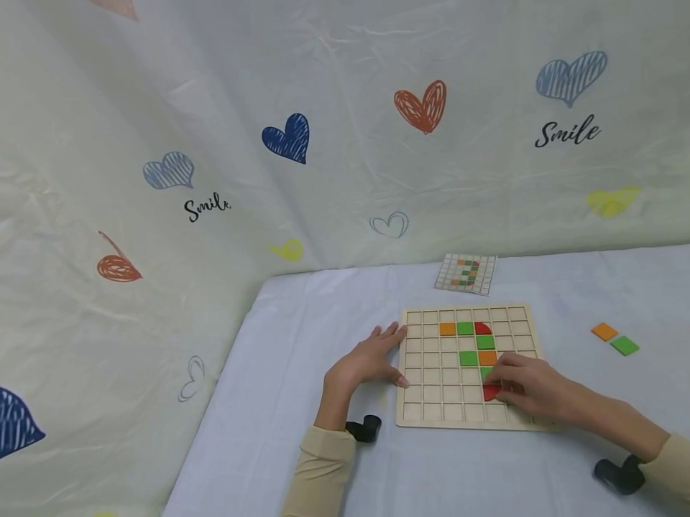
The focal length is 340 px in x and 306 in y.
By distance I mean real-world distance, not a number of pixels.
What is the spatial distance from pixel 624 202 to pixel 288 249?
2.054 feet

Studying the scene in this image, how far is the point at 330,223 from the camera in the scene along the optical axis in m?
0.678

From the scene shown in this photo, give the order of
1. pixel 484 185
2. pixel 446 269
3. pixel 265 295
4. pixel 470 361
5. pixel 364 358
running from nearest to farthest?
pixel 364 358, pixel 470 361, pixel 484 185, pixel 446 269, pixel 265 295

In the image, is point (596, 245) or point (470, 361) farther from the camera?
point (596, 245)

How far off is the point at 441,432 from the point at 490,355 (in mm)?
146

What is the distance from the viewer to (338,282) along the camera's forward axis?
2.436ft

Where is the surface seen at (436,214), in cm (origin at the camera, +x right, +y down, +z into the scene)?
(17.7, -9.4, 63.9)

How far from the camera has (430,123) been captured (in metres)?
0.503

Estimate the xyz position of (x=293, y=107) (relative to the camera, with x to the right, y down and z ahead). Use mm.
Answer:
(-76, -250, 514)

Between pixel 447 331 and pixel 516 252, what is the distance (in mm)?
241

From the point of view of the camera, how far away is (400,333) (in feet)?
1.937

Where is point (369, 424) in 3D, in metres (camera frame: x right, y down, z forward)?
(0.036, 0.264, 0.484)

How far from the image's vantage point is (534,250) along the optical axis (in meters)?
0.639

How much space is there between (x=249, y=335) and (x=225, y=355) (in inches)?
2.31

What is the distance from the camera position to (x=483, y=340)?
0.536 metres

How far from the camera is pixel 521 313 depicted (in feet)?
1.795

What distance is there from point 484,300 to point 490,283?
44mm

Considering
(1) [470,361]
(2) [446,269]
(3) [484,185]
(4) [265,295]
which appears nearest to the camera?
(1) [470,361]

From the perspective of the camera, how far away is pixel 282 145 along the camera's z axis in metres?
0.561

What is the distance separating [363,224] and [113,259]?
1.329 feet

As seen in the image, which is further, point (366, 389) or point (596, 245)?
point (596, 245)

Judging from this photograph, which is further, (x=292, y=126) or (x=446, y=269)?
(x=446, y=269)

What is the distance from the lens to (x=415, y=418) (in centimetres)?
48.6
